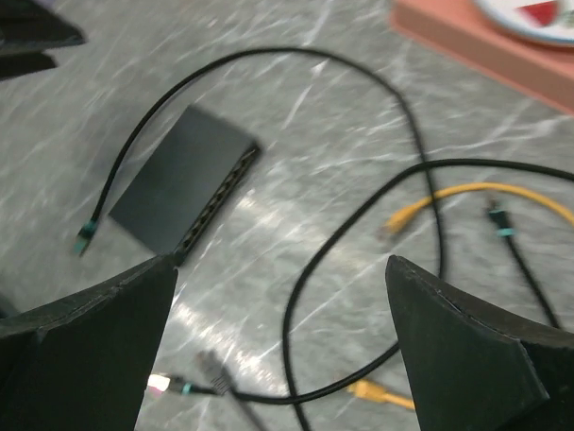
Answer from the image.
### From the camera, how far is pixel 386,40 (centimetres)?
approx. 40.5 cm

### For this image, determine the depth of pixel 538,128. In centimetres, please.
approx. 32.8 cm

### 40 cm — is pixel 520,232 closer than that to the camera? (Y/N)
Y

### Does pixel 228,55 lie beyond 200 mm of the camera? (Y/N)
Y

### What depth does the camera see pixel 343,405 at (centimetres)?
approx. 30.3 cm

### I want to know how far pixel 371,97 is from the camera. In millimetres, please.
approx. 388 mm

